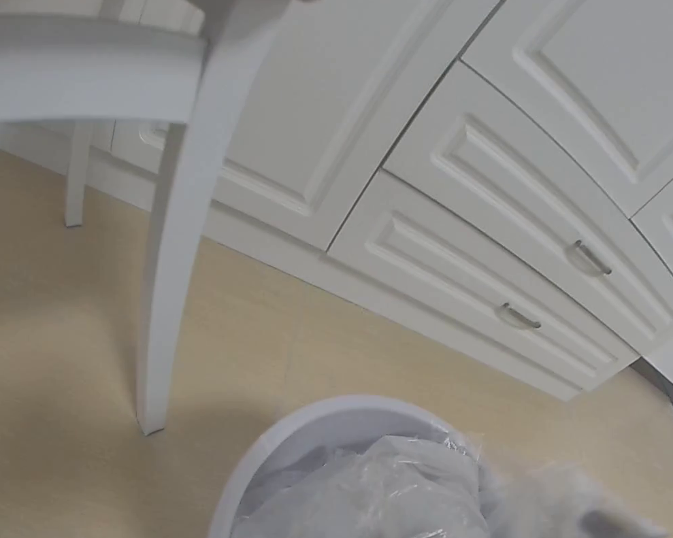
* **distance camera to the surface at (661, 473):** 83.2 cm
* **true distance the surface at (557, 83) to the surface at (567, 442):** 79.7 cm
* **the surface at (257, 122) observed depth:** 51.0 cm
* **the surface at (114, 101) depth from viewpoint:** 13.6 cm
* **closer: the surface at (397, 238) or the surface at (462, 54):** The surface at (462, 54)
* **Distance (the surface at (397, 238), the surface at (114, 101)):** 49.6 cm
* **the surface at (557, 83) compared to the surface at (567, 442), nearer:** The surface at (557, 83)
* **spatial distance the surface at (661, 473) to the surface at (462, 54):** 154.5 cm
